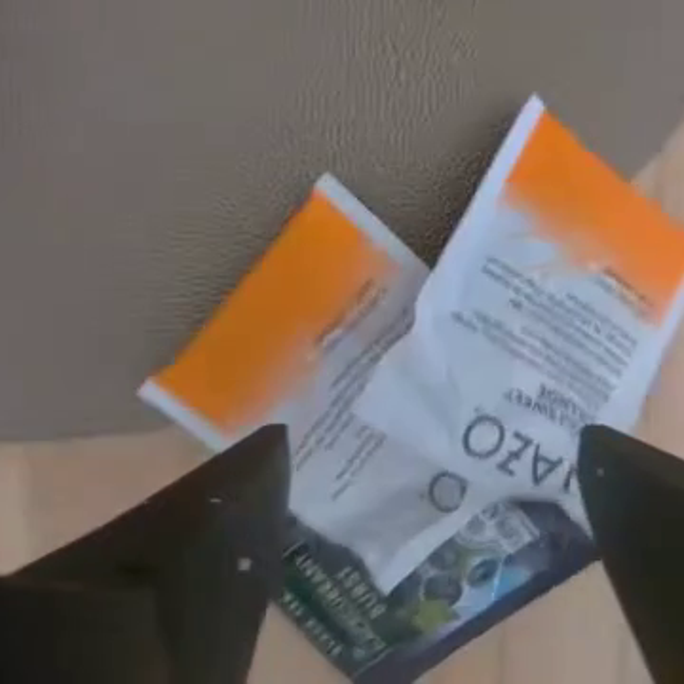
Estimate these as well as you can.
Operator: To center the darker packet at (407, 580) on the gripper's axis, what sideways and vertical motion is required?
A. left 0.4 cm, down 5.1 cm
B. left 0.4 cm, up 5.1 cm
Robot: A
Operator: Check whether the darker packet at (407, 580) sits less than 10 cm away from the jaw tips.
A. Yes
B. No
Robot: A
